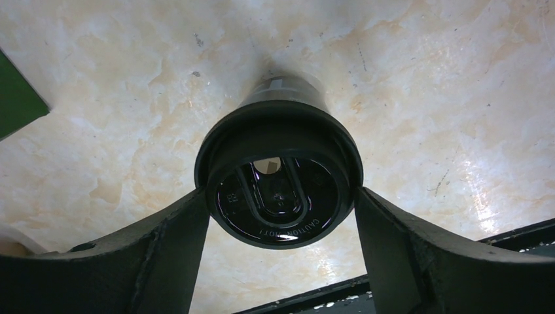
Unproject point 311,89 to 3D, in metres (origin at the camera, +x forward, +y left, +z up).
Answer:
(0.211, -0.022, 0.050)

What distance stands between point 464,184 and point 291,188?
212 mm

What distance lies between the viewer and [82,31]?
209 mm

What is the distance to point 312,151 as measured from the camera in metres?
0.122

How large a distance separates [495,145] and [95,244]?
11.47 inches

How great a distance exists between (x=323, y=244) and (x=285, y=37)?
221 mm

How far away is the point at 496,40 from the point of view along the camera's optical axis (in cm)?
20.0

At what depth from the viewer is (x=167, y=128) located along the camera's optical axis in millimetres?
249

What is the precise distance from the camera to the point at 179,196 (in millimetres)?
290

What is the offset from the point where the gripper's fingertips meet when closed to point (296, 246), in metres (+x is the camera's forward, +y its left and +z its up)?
(0.006, -0.008, -0.030)

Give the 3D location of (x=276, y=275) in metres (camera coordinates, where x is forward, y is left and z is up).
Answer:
(0.351, 0.007, -0.147)

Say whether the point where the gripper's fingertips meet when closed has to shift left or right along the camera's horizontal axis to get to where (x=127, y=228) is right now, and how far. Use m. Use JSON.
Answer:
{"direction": "left", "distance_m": 0.049}

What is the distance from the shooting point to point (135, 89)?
9.09 inches

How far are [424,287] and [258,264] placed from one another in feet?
0.943

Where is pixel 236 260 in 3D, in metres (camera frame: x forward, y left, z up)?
(0.340, 0.055, -0.125)

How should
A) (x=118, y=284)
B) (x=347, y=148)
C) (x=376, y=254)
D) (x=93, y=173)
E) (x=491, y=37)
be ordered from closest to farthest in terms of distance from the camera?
(x=118, y=284) < (x=376, y=254) < (x=347, y=148) < (x=491, y=37) < (x=93, y=173)

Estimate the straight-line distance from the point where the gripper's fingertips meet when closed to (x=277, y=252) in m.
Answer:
0.201

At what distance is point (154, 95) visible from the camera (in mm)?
233

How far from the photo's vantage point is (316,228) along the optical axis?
0.147 m

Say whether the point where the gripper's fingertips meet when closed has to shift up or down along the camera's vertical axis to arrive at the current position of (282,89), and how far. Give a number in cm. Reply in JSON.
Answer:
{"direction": "up", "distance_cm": 6.1}

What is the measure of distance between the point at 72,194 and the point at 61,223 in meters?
0.053

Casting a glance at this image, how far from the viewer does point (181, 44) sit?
0.693ft

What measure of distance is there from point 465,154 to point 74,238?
16.91 inches

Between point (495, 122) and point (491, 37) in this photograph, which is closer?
point (491, 37)

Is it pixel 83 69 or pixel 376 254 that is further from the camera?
pixel 83 69

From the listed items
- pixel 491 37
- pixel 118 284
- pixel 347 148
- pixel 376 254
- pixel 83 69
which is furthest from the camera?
pixel 83 69

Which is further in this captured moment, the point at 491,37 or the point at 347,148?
the point at 491,37
